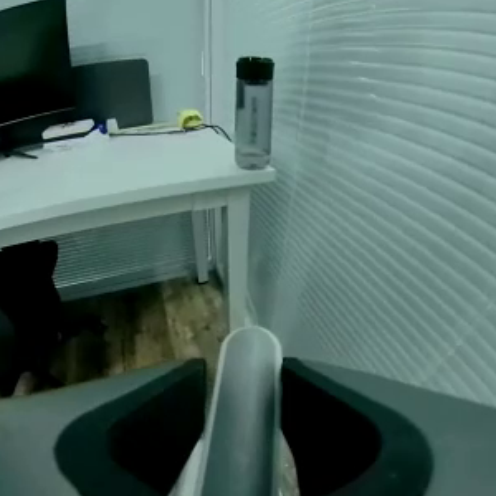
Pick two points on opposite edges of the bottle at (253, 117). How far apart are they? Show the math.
True size ~ 21.0 cm
Edges: (252, 168), (255, 57)
Size in pixels = sqrt((255 - 252)**2 + (168 - 57)**2) = 111 px
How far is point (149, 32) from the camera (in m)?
0.717
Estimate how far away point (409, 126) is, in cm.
28.3
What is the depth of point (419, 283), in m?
0.313
